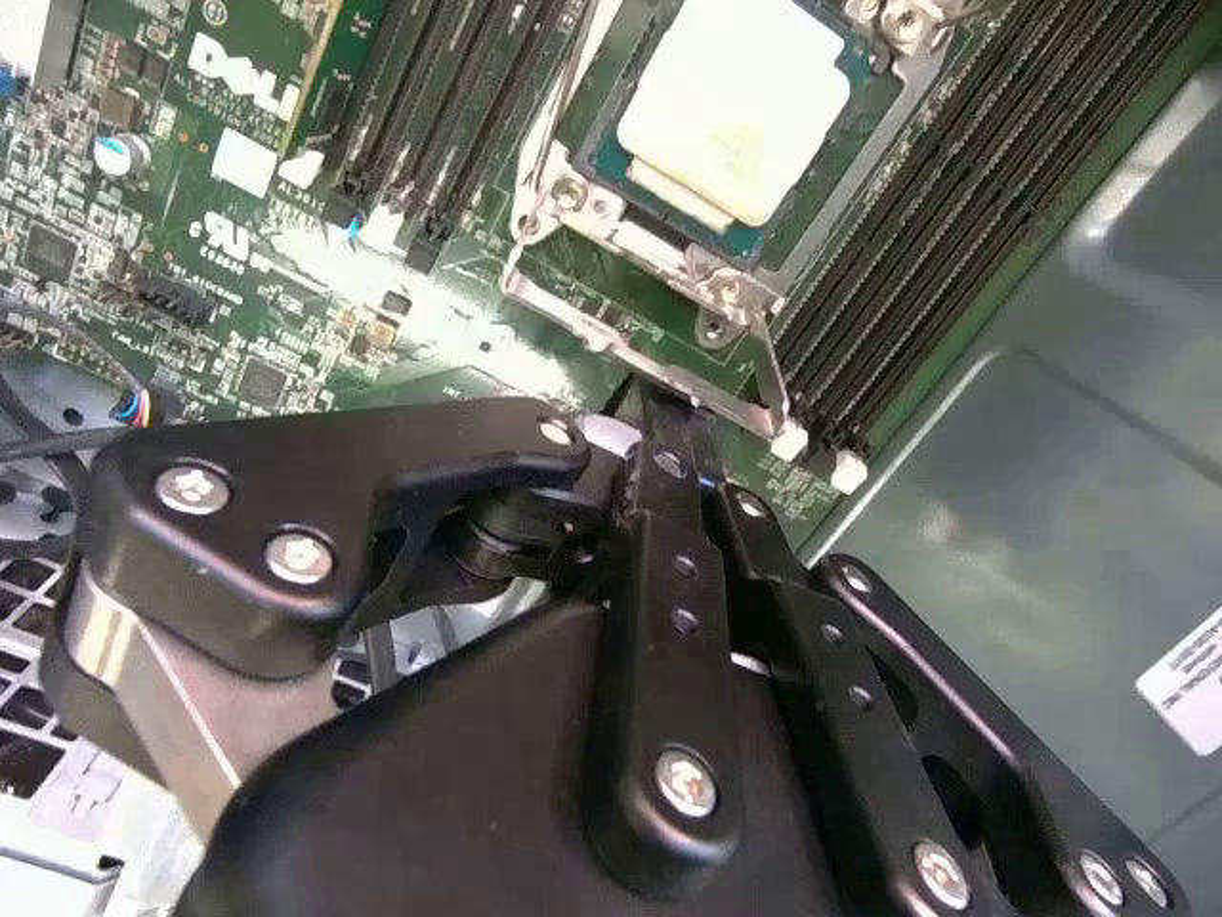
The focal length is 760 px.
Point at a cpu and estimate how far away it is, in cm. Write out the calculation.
Location: (736, 98)
Endpoints: (656, 46), (817, 149)
Span in pixels = √((817 − 656)² + (149 − 46)²) = 191 px
Physical span ≈ 4.4 cm
Depth = focal length × physical span / span in pixels = 760 × 4.4 / 191 = 17.5 cm
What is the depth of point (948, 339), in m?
0.207
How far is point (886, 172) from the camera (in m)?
0.186
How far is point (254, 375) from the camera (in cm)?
20.9
